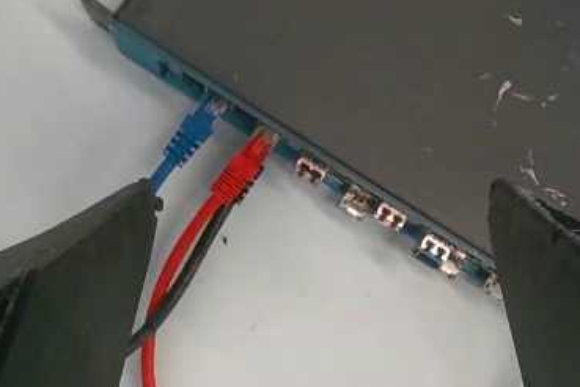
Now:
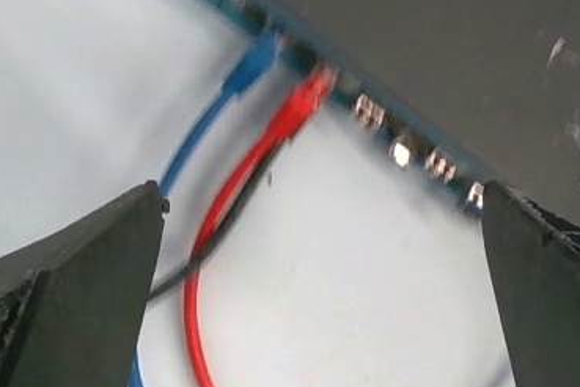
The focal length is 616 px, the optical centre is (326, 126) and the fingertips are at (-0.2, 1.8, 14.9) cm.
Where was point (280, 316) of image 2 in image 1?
[241, 377]
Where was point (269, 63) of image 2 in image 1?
[208, 130]
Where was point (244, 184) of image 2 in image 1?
[194, 248]
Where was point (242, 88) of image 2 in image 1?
[184, 156]
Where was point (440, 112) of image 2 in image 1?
[379, 167]
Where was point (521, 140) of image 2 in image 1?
[469, 187]
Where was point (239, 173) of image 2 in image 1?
[189, 237]
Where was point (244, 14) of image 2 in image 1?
[186, 83]
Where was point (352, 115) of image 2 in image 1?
[296, 173]
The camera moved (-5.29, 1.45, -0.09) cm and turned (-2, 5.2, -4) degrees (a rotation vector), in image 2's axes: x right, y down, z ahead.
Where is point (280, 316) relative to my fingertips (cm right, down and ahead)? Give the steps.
Same point in image 1: (241, 377)
Lens distortion: small
Corrected for the turn = (241, 377) rotated by (2, -5.2, 4) degrees = (168, 348)
Disparity in x = 168 - 280 = -112 px
Pixels from centre = 168 - 326 = -158 px
Depth = (focal length · move right - pixels from centre · move ahead) / disparity = (616 · (-5.29) - (-158) · (-0.09)) / (-112) = (-3258.64 - 14.22) / (-112) = -3272.86 / (-112) = 29.2 cm
Right of the camera = (x - centre x) · depth / focal length = (280 - 326) · 29.2 / 616 = -2.2 cm
Down from the camera = (y - centre y) · depth / focal length = (316 - 126) · 29.2 / 616 = 9.0 cm
From the fingertips = (right, down, depth) - fingertips = (-2.2, 9.0, 29.2) - (-0.2, 1.8, 14.9) = (-2.0, 7.2, 14.3) cm
Is that point where the fingertips would close? no
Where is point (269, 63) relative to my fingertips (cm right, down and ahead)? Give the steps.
Same point in image 1: (208, 130)
Lens distortion: small
Corrected for the turn = (208, 130) rotated by (2, -5.2, 4) degrees = (150, 98)
Disparity in x = 150 - 269 = -119 px
Pixels from centre = 150 - 326 = -176 px
Depth = (focal length · move right - pixels from centre · move ahead) / disparity = (616 · (-5.29) - (-176) · (-0.09)) / (-119) = (-3258.64 - 15.84) / (-119) = -3274.48 / (-119) = 27.5 cm
Right of the camera = (x - centre x) · depth / focal length = (269 - 326) · 27.5 / 616 = -2.5 cm
Down from the camera = (y - centre y) · depth / focal length = (63 - 126) · 27.5 / 616 = -2.8 cm
From the fingertips = (right, down, depth) - fingertips = (-2.5, -2.8, 27.5) - (-0.2, 1.8, 14.9) = (-2.3, -4.6, 12.6) cm
Is that point where the fingertips would close? no
